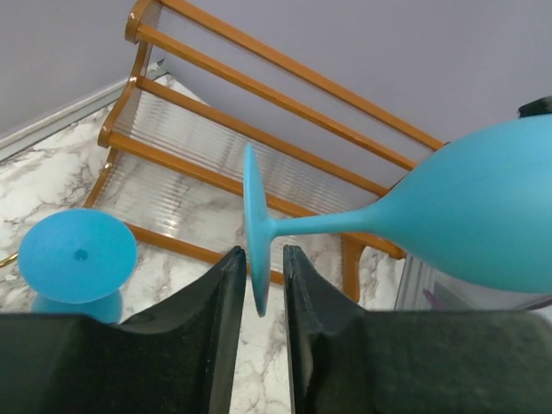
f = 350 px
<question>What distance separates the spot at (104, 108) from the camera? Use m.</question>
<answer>It's roughly 0.669m from the lens.</answer>
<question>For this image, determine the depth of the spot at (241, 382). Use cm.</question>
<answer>I'd estimate 51.0cm.</answer>
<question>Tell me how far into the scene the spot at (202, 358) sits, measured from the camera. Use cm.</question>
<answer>Depth: 6.6cm.</answer>
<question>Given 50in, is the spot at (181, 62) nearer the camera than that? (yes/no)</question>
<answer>Yes</answer>
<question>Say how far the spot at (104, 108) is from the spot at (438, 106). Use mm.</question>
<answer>Roughly 637mm.</answer>
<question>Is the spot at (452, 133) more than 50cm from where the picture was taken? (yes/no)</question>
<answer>Yes</answer>
